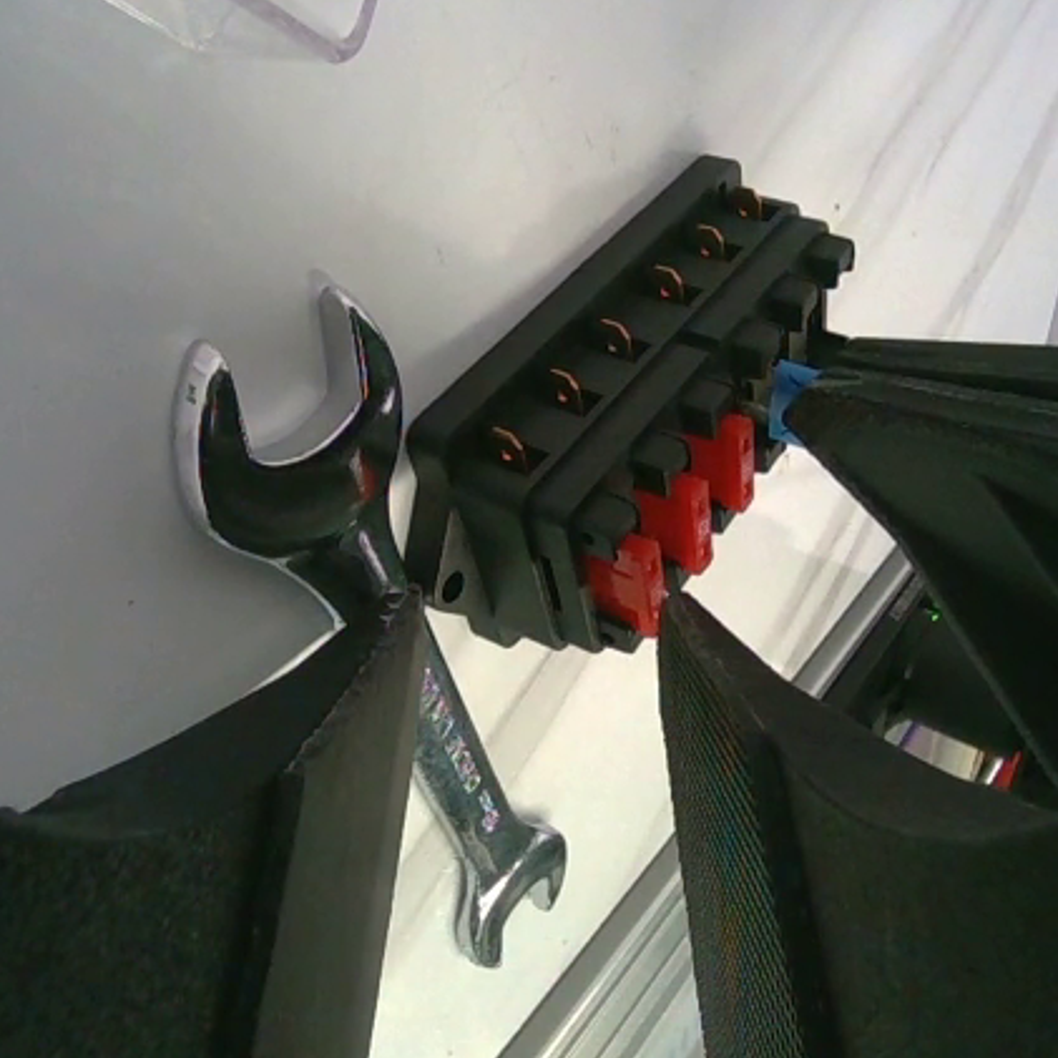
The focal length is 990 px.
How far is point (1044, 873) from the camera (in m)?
0.040
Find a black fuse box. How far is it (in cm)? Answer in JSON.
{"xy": [586, 461], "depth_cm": 15.0}
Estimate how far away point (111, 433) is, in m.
0.111
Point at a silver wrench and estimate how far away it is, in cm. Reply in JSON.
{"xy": [297, 503], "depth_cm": 13.0}
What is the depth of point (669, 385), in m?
0.161
